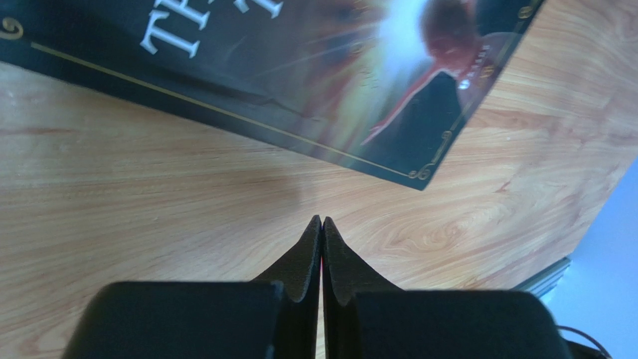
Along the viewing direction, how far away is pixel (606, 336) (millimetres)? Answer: Roughly 691 mm.
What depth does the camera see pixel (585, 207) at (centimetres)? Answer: Looks like 54.7 cm.
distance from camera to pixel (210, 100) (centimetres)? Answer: It's roughly 10.3 cm from the lens.
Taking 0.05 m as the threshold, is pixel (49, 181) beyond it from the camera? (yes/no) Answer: yes
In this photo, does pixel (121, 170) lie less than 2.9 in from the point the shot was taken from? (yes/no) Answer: no
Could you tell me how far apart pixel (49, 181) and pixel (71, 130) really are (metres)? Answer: Approximately 0.017 m.
